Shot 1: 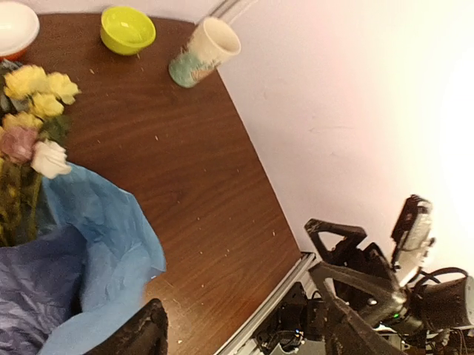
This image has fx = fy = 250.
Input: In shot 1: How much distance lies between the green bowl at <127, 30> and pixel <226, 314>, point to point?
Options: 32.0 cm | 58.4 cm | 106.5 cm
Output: 58.4 cm
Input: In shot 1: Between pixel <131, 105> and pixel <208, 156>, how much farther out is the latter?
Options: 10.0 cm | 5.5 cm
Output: 10.0 cm
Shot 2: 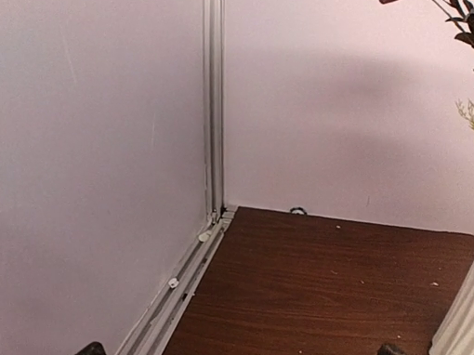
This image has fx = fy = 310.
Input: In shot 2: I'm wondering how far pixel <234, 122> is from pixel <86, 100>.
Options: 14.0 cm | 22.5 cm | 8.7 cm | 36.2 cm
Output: 36.2 cm
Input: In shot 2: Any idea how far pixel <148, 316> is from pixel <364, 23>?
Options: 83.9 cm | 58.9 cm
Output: 58.9 cm
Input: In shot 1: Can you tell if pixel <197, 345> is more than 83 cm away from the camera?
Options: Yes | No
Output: No
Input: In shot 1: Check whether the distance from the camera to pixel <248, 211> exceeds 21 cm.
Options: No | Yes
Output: Yes
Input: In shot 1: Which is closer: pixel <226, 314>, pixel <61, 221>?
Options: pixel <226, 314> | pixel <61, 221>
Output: pixel <61, 221>
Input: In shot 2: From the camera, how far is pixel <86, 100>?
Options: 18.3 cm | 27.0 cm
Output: 27.0 cm
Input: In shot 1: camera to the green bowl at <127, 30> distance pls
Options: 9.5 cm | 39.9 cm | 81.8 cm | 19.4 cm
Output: 39.9 cm
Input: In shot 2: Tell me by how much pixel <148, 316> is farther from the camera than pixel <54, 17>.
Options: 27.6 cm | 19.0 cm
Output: 19.0 cm
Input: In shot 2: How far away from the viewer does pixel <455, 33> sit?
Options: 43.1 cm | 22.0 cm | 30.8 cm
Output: 43.1 cm
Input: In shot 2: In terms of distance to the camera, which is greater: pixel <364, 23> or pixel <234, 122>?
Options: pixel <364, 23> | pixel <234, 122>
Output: pixel <234, 122>
